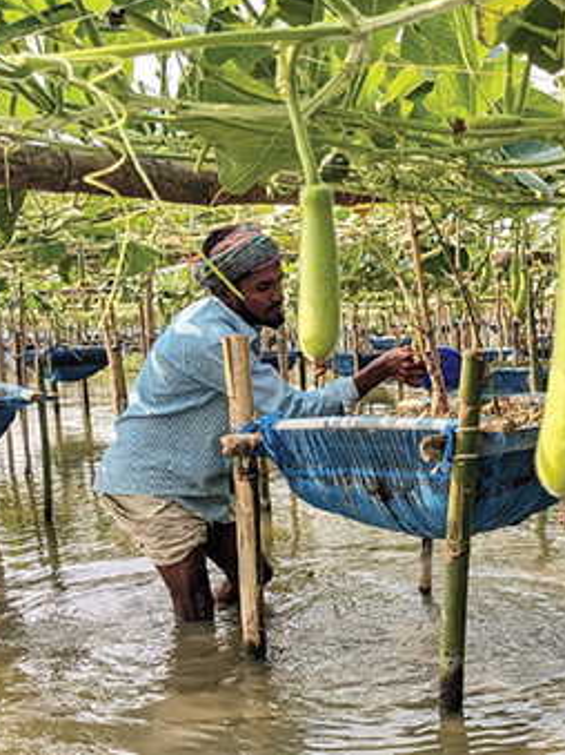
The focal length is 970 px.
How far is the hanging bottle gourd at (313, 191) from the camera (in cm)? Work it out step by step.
Opposite edges: (295, 46), (321, 362)
Physical size: about 32.6 cm
Size in the image = sqrt((321 - 295)^2 + (362 - 46)^2) = 317 px
Depth = focal length * physical size / size in the image = 970 * 32.6 / 317 = 99.8 cm
